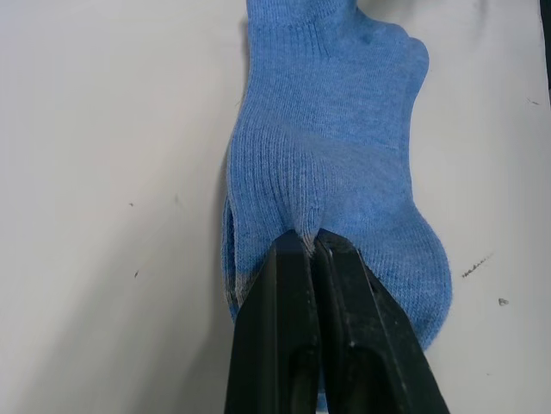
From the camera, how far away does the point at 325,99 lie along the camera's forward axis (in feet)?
0.488

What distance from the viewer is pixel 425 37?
0.713ft

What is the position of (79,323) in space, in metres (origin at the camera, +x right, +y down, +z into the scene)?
(-0.062, 0.038, 0.109)

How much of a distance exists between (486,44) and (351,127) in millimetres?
154

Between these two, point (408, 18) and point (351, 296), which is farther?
point (408, 18)

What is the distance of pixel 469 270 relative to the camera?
0.444ft

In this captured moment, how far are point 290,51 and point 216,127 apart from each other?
5.1 cm

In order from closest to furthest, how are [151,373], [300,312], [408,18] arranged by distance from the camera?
[300,312], [151,373], [408,18]

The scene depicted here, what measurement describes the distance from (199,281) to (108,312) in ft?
0.101

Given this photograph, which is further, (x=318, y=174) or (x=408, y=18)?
(x=408, y=18)

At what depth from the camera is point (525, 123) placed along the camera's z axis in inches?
7.45

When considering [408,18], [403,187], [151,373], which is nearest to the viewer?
[151,373]

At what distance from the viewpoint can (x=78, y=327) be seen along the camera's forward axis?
0.354 feet

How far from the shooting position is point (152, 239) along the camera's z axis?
0.405 ft

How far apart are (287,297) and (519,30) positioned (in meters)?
0.281

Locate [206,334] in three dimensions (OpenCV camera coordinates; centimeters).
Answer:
(-2.2, 4.1, 10.9)

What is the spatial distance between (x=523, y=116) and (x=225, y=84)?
0.168m

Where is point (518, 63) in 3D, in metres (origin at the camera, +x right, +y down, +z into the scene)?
(0.158, -0.091, 0.218)

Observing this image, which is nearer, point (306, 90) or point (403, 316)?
point (403, 316)

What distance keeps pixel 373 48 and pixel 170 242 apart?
132mm

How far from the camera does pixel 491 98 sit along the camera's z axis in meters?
0.196

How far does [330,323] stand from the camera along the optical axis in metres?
0.064

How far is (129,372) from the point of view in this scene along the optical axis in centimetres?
10.3
